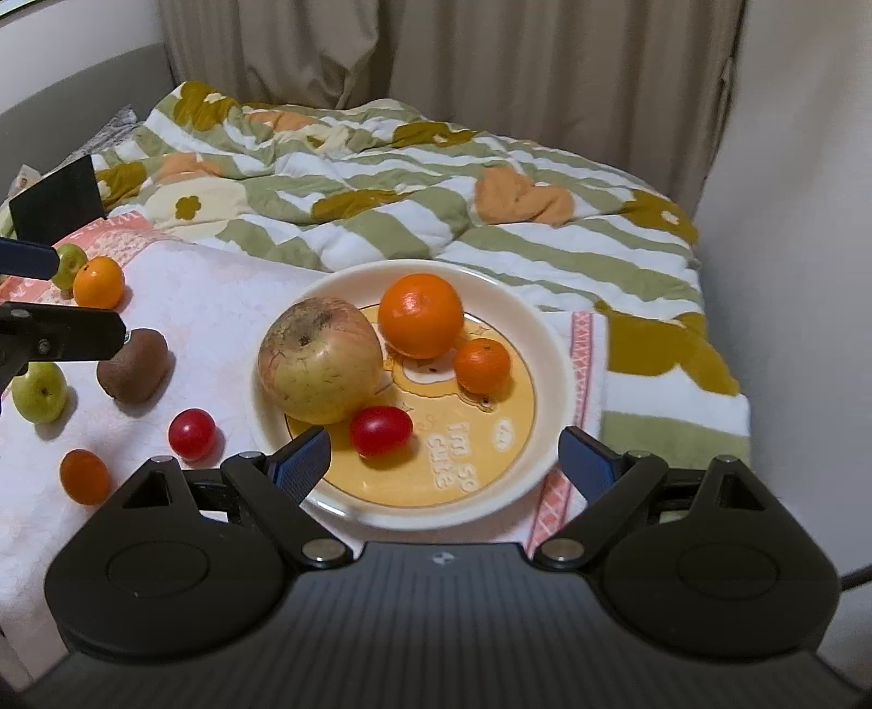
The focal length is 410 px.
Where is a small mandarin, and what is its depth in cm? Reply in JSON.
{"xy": [481, 364], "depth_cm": 24.9}
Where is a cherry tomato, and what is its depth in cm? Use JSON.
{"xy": [380, 430], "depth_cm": 21.1}
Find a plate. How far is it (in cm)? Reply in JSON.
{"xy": [551, 349], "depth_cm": 26.2}
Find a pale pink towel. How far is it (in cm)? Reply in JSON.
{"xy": [218, 306], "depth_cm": 31.0}
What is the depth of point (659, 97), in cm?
98.0
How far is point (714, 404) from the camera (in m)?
0.373
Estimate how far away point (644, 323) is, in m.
0.469
